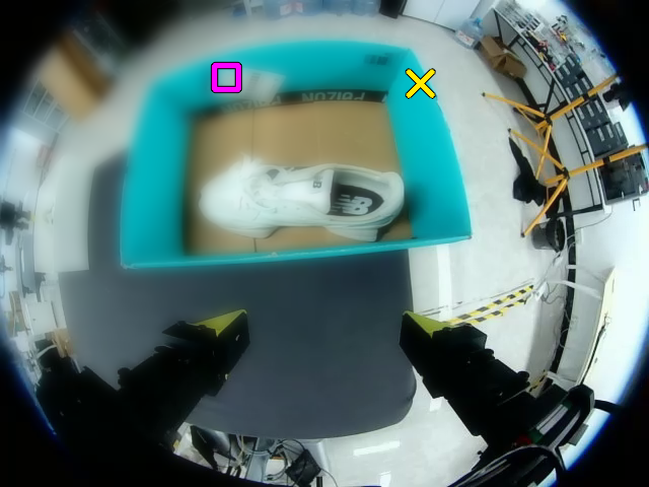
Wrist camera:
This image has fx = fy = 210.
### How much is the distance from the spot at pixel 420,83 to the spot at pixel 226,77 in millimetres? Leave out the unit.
285

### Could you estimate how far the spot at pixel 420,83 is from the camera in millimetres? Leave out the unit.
212

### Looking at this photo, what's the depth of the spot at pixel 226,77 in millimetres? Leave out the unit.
236

